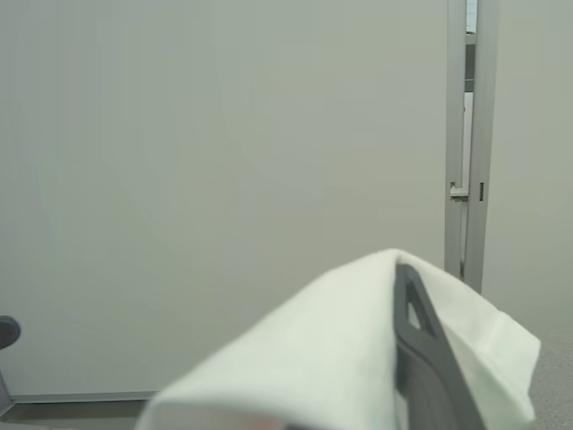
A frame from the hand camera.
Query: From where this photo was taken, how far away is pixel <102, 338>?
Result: Close to 90.2 centimetres.
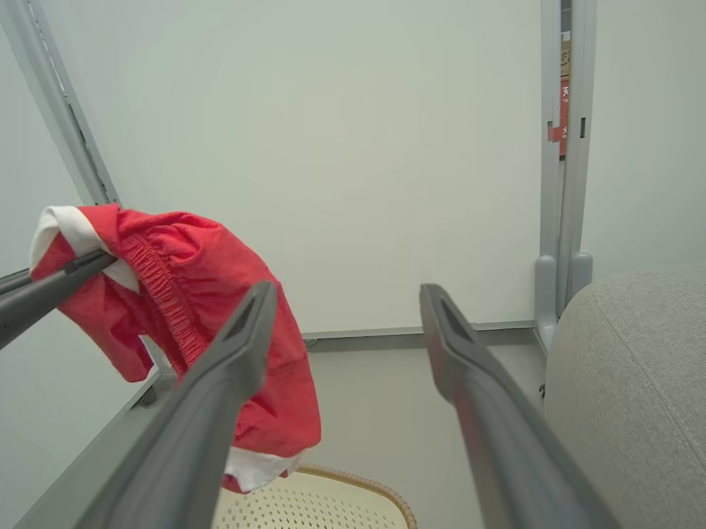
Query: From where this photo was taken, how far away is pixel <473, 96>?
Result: Close to 65.1 centimetres.
